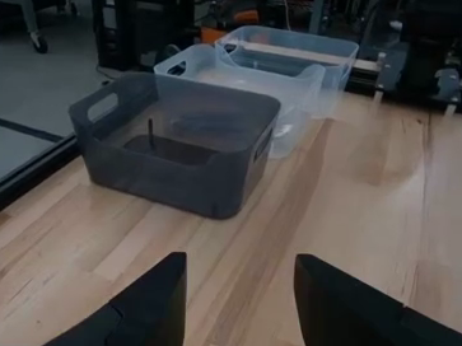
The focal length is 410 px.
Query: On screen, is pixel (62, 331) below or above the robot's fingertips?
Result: In the image, pixel (62, 331) is below the robot's fingertips.
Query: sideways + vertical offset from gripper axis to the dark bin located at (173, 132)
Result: Shift 5.7 cm to the left and 3.9 cm down.
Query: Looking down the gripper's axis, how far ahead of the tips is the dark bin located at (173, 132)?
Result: 43.2 cm or so.
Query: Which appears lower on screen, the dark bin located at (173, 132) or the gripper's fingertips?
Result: In the picture, the gripper's fingertips appear lower than the dark bin located at (173, 132).
